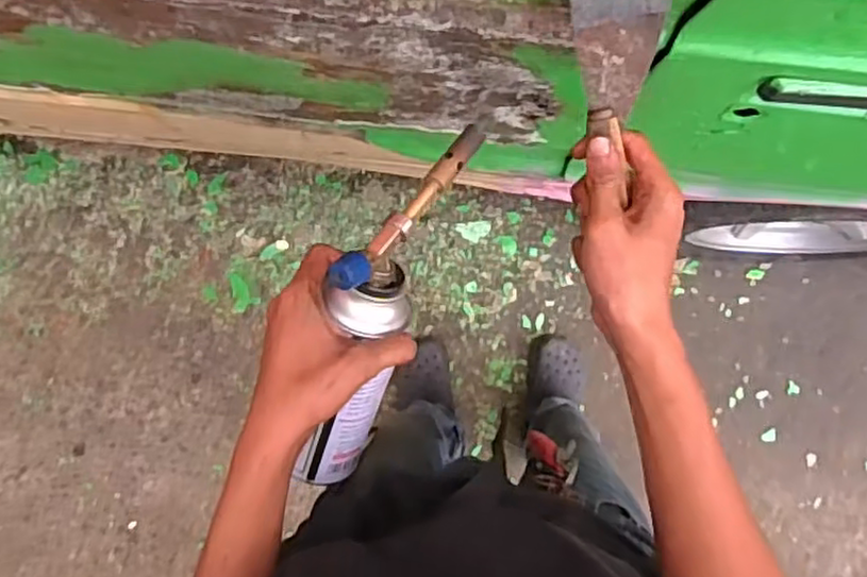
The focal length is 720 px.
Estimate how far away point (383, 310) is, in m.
0.455
